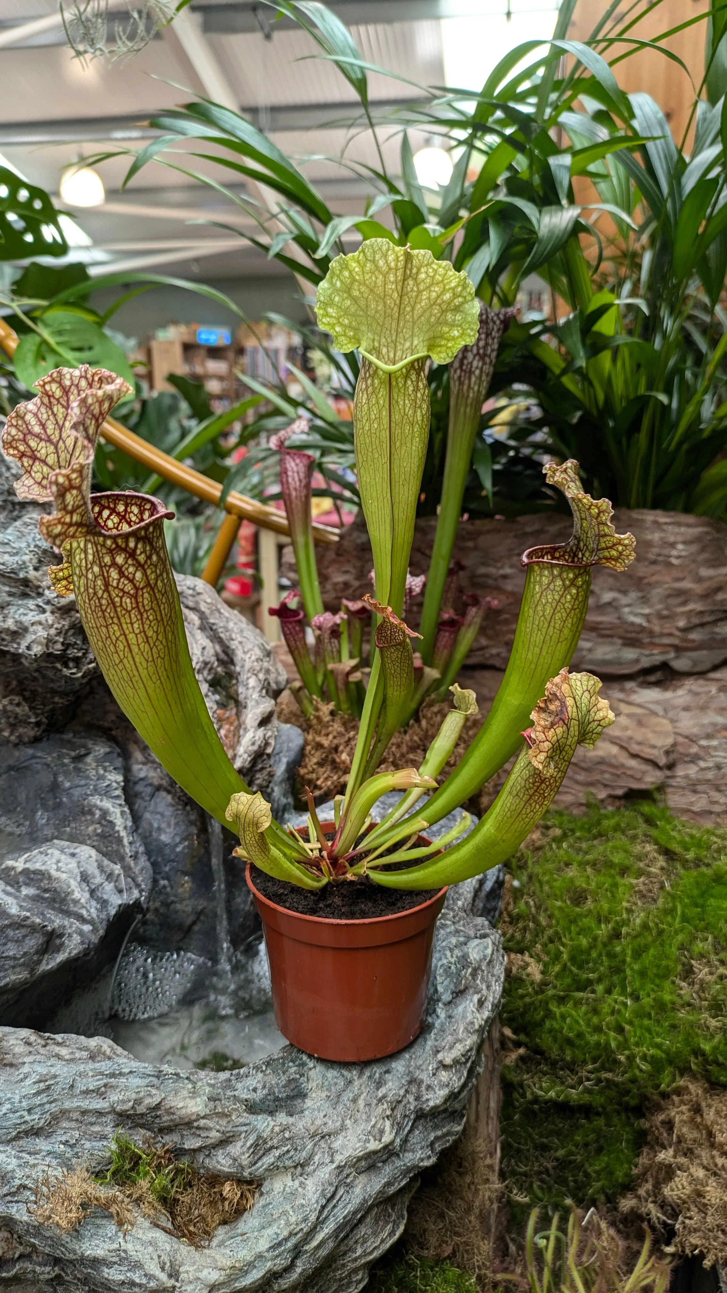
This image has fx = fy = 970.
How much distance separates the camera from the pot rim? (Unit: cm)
45.0
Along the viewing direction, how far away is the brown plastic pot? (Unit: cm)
46.3
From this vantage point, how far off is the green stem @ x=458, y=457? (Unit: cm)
65.2
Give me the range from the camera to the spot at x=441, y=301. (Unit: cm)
41.7
